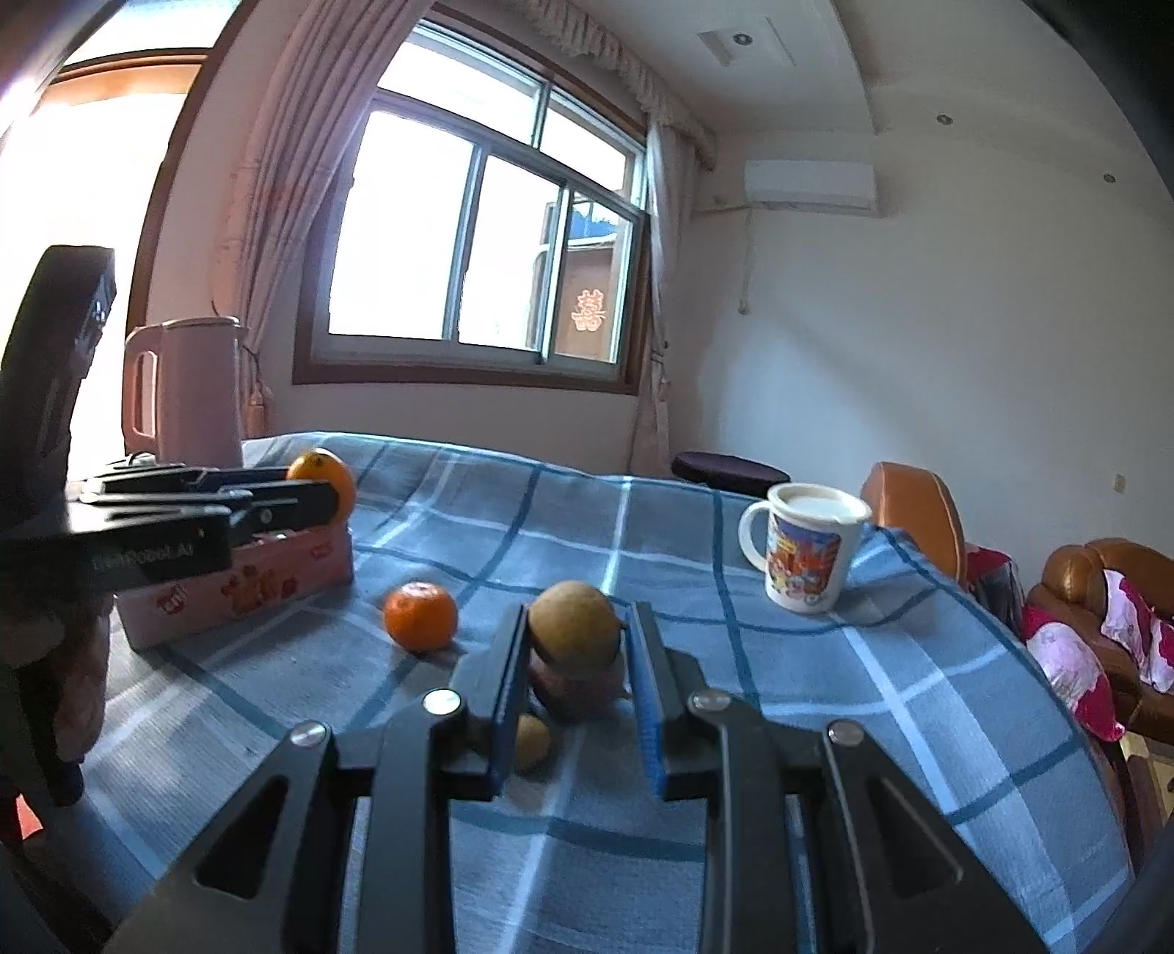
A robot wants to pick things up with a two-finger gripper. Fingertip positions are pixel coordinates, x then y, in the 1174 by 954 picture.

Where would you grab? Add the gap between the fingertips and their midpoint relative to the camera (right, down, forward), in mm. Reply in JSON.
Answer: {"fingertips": [[368, 629], [475, 629]], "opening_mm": 69, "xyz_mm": [-95, 80, 263]}

